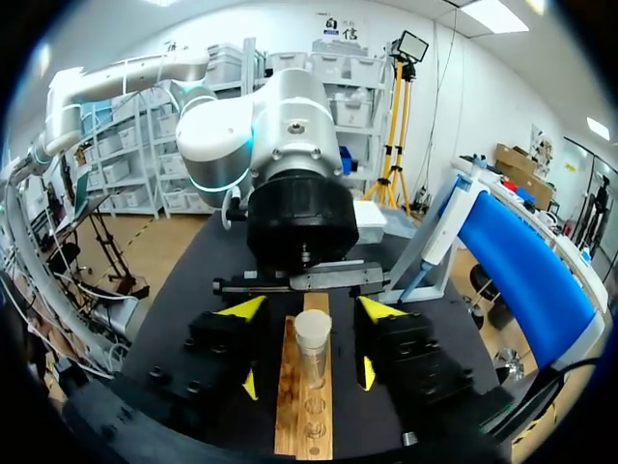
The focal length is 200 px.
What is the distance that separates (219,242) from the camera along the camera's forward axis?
0.52 meters

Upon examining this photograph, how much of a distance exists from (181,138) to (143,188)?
2.96m

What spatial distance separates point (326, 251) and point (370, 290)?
0.183 ft

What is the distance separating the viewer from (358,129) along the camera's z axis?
152.9 centimetres

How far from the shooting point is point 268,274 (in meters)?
0.16

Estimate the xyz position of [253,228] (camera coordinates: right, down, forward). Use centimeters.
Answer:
(-3.2, 0.1, 10.5)

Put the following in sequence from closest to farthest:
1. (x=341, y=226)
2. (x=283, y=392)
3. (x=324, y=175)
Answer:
(x=341, y=226), (x=324, y=175), (x=283, y=392)

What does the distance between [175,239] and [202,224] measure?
1.142ft

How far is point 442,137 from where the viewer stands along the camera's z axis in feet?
6.54

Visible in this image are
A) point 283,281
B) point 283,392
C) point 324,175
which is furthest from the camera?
point 283,392

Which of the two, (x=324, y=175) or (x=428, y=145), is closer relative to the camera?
(x=324, y=175)

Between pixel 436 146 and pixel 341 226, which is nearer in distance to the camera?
pixel 341 226

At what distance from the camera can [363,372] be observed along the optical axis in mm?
132

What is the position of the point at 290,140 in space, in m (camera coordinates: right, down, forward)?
(-0.020, -0.075, 0.168)

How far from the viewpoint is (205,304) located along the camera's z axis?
346 mm

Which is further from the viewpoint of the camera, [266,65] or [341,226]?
[266,65]

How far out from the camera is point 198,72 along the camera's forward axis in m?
0.36

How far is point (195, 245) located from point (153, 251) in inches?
64.03

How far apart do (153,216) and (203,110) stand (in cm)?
273.1

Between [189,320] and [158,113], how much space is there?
8.642 ft

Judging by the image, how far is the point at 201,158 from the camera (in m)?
0.20

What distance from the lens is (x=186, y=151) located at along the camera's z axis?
0.20 m

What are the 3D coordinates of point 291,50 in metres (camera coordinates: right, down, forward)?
(-0.234, -1.854, 1.557)
